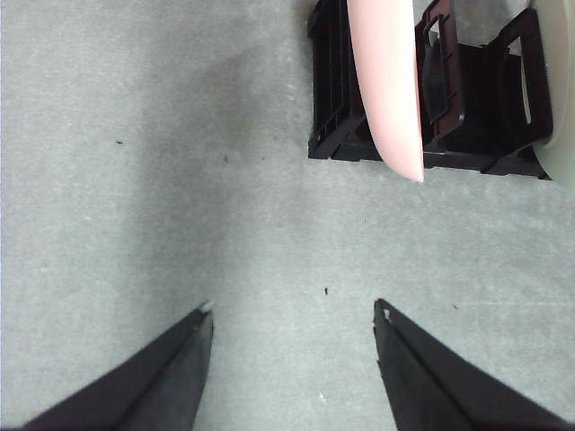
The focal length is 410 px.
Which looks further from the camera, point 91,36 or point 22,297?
point 91,36

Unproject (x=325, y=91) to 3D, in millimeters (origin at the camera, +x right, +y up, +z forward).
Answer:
(23, 93, 304)

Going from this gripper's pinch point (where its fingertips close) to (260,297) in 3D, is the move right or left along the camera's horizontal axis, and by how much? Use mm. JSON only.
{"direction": "left", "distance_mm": 25}

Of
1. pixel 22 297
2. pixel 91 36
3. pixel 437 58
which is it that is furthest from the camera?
pixel 437 58

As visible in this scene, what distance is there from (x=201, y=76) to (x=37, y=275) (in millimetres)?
177

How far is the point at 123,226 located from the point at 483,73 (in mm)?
324

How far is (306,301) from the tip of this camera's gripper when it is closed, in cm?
17.7

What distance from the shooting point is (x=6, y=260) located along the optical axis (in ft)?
0.824

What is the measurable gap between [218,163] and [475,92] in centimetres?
23.3

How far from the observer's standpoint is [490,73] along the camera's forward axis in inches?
14.25

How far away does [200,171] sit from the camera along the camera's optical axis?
29.5cm

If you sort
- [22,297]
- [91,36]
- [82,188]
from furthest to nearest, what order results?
[91,36]
[82,188]
[22,297]

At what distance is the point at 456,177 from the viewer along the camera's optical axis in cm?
35.5

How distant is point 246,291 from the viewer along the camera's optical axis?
0.287 meters

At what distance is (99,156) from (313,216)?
0.156m

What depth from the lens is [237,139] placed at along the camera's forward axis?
307mm

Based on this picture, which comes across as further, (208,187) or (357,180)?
(357,180)

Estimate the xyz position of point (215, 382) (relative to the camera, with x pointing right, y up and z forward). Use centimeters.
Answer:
(-5.2, -11.0, 26.9)

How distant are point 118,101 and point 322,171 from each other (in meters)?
0.157

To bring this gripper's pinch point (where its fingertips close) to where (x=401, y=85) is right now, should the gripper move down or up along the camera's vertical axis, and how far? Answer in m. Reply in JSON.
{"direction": "up", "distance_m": 0.092}

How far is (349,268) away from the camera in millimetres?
311

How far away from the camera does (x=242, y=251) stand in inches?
11.48

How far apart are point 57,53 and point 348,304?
0.894ft

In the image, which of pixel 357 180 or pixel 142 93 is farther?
pixel 357 180

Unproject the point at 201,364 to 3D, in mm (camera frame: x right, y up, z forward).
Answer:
(-25, -40, 110)

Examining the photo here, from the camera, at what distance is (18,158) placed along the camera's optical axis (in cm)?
26.4

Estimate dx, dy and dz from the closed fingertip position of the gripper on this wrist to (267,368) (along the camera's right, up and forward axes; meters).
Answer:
(-0.019, -0.075, 0.157)
